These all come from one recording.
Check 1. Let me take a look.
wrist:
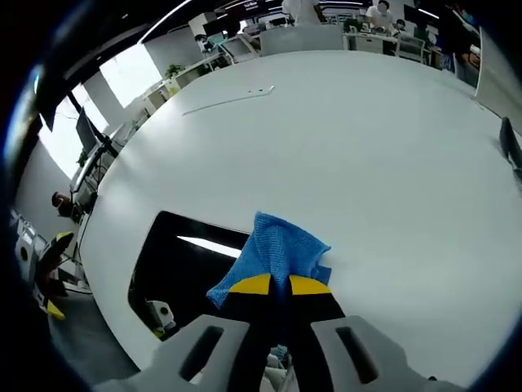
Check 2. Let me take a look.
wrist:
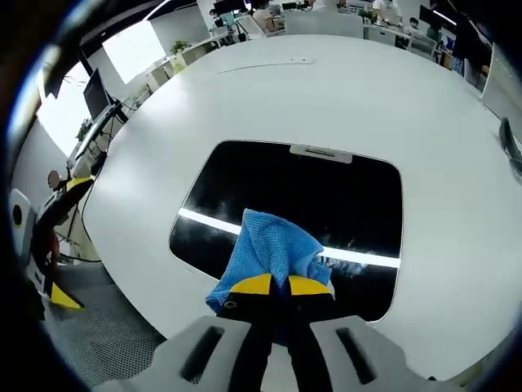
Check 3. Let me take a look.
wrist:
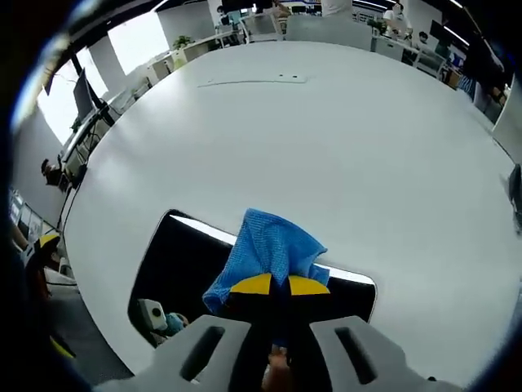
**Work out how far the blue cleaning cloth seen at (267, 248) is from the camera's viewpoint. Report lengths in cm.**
11.4 centimeters

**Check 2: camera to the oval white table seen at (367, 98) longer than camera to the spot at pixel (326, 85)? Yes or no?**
No

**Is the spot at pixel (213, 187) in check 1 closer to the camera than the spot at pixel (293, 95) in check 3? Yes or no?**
Yes

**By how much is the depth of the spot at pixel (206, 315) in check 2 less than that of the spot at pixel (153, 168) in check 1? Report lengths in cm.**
18.5 centimeters

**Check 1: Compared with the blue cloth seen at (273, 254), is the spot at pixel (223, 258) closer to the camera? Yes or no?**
No

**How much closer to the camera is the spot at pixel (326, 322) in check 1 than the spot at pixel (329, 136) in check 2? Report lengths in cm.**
14.0 centimeters

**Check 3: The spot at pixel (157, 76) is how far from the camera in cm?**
283.3 centimeters

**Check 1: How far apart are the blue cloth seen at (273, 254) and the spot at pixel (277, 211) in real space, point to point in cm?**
6.8 centimeters

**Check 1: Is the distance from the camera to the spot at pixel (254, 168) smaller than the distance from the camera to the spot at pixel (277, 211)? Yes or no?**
No

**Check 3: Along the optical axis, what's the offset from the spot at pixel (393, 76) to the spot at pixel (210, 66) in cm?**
15.6 centimeters

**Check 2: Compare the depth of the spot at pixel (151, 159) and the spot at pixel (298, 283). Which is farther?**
The spot at pixel (151, 159)

